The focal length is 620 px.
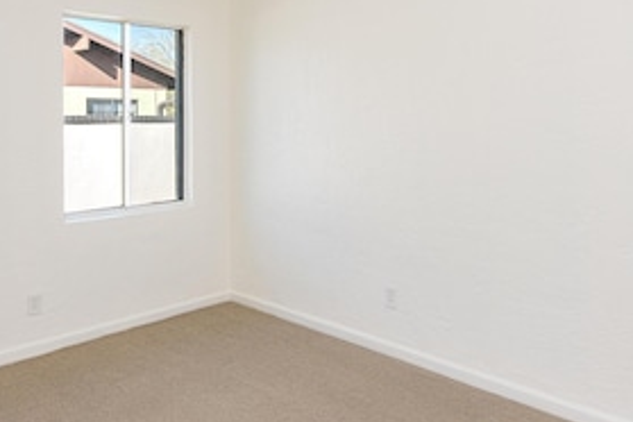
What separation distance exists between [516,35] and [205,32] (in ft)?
7.78

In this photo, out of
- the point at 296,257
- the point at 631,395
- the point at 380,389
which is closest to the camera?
the point at 631,395

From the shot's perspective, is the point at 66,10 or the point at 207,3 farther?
the point at 207,3

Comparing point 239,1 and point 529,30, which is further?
point 239,1

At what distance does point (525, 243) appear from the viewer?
306cm

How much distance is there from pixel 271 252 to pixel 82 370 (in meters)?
1.45

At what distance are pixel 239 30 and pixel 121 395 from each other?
2582 millimetres

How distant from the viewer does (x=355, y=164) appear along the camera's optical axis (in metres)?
3.82

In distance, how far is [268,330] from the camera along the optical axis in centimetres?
423

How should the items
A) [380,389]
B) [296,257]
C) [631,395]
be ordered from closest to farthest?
[631,395]
[380,389]
[296,257]

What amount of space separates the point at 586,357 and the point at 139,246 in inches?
109

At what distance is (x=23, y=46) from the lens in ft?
11.5

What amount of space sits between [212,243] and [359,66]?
1.82 meters

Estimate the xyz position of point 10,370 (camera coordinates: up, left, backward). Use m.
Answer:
(-0.85, 1.70, -3.62)

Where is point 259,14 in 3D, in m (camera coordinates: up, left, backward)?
(1.42, 0.41, -4.30)

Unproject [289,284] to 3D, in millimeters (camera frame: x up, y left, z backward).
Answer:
(-472, 190, -4412)

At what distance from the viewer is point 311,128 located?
4.06m

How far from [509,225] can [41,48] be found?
9.30ft

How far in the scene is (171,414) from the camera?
3.10 metres

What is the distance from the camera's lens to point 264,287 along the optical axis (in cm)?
460

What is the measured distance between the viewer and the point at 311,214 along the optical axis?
13.7ft

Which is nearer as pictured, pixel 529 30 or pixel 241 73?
pixel 529 30

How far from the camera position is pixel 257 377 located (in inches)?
137
